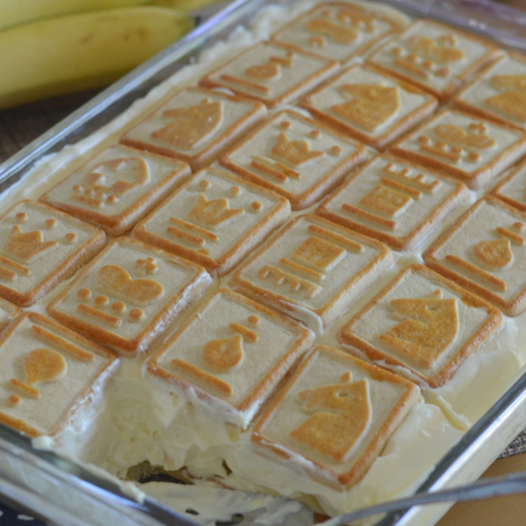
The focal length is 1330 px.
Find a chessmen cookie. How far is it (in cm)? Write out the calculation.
Position in the image: (334, 415)
Edge pixels: (258, 450), (410, 382)
Size in pixels = √((410 − 258)² + (450 − 382)²) = 167 px
Physical size ≈ 5.8 cm
Distance = focal length × physical size / size in pixels = 1330 × 5.8 / 167 = 46.2 cm
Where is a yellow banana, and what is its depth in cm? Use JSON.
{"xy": [28, 66], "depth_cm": 65.4}
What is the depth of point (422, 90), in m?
0.604
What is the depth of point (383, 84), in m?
0.604
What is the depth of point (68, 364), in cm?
48.5
